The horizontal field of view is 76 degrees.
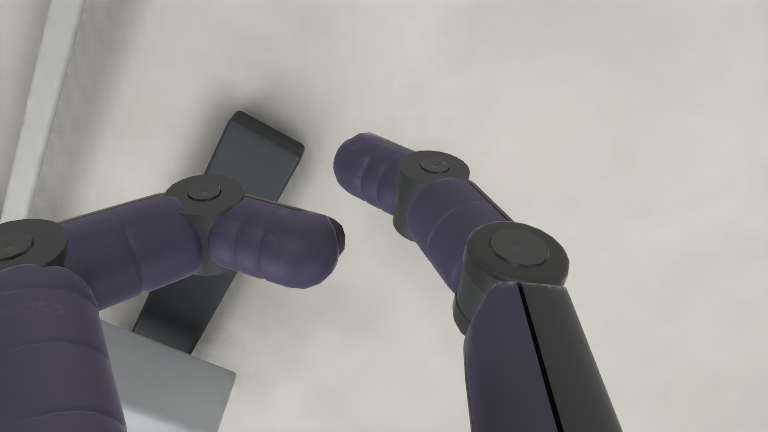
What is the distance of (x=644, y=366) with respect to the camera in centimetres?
22.4

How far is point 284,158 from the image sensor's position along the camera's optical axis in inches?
6.31

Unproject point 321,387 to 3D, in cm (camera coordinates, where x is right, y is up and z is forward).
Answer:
(-3.0, -8.2, 23.4)

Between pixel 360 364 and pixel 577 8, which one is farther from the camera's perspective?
pixel 360 364

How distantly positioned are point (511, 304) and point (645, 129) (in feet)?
0.39

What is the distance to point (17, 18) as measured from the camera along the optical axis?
150mm

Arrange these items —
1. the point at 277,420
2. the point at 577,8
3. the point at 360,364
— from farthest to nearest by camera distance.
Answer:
1. the point at 277,420
2. the point at 360,364
3. the point at 577,8

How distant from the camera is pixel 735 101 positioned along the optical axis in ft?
0.53

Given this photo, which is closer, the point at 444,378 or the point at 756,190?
the point at 756,190

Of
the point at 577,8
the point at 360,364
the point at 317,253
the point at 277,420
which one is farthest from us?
the point at 277,420

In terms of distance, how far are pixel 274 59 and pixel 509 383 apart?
124 mm

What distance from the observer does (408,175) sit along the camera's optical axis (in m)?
0.11

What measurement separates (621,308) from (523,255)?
142mm

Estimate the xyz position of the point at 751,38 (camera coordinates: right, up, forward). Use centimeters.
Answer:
(11.3, 5.4, 15.0)

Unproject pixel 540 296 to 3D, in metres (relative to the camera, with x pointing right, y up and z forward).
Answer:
(0.026, -0.013, 0.081)

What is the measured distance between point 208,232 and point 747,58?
6.57 inches

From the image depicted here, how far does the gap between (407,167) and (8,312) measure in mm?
79

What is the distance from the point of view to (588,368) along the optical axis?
7.1cm

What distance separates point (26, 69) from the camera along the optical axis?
157 millimetres

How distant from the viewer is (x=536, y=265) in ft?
0.29

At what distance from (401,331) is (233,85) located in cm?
12.2

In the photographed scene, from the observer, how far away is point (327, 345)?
0.22 m

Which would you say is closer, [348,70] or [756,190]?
[348,70]
